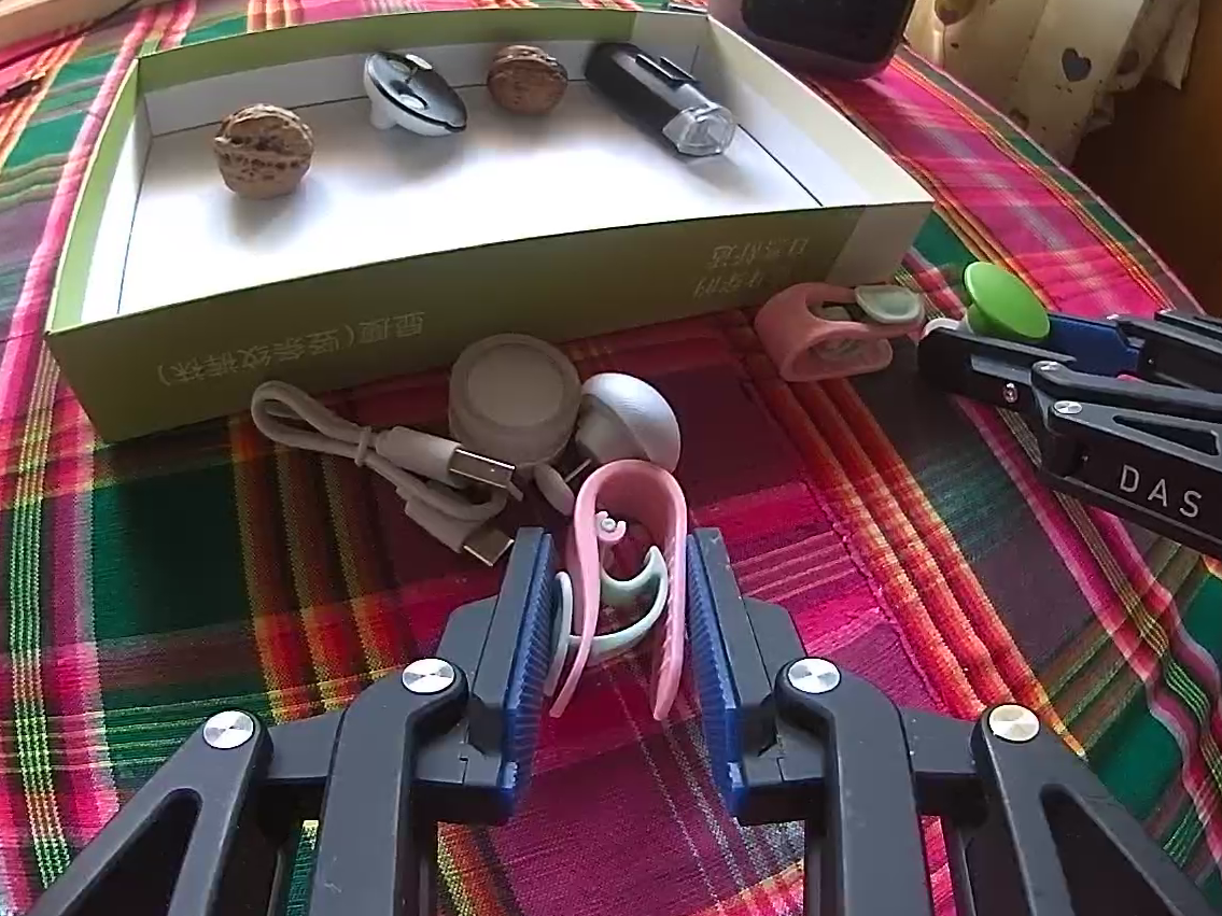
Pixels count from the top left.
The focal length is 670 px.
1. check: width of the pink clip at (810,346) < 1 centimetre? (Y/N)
N.
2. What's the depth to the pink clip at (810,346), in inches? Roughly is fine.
6
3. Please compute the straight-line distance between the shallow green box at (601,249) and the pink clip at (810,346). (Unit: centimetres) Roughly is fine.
6
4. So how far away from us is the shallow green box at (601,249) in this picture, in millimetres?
143
